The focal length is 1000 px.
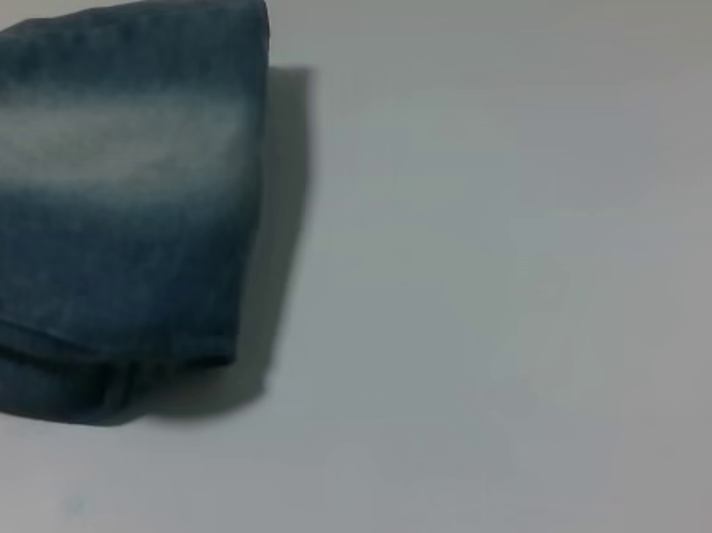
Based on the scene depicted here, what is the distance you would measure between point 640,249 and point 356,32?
22.3cm

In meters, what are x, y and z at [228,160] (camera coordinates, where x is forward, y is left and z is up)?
(0.455, 0.058, 0.048)

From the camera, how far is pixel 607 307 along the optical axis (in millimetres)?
473

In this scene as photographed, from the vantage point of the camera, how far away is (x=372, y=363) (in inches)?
17.69

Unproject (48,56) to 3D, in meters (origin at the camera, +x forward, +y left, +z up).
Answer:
(0.504, 0.155, 0.106)

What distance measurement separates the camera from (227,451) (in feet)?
1.37

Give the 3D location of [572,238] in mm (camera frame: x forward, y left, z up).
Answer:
(502, -106, 14)

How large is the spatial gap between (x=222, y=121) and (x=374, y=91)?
0.13 m

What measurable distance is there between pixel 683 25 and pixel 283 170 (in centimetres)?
26.7

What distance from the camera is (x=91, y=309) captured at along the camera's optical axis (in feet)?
1.33

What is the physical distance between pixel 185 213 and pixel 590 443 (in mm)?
196

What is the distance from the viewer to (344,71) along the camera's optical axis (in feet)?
1.92

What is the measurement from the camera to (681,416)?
43.5 cm

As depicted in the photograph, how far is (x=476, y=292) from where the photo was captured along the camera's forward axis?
47.8 cm

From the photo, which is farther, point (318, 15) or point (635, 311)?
point (318, 15)

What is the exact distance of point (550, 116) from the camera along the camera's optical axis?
0.56m

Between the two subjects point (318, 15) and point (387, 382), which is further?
point (318, 15)

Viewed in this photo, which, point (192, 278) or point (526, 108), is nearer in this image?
point (192, 278)

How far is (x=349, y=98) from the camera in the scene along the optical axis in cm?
57.1

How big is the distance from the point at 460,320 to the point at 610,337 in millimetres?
67

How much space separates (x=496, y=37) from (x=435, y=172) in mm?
125
